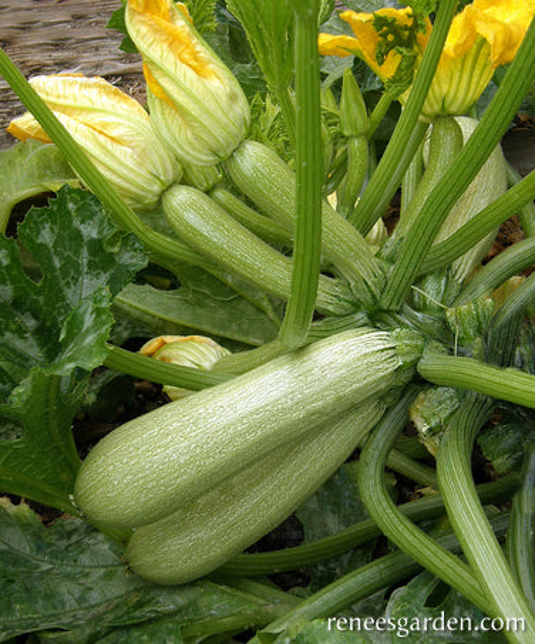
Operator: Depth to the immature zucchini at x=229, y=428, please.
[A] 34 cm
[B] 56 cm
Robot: B
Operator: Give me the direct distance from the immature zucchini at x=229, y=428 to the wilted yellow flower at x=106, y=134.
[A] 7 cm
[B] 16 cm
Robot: B
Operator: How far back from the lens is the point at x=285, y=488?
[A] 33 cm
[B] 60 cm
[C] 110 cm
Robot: B
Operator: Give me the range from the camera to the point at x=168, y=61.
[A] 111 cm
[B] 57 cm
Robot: B
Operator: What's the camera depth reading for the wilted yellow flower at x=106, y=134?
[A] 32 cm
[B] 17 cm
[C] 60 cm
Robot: C
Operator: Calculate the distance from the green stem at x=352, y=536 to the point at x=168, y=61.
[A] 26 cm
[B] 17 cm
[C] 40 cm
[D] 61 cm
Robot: A
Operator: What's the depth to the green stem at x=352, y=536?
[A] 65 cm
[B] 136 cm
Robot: A
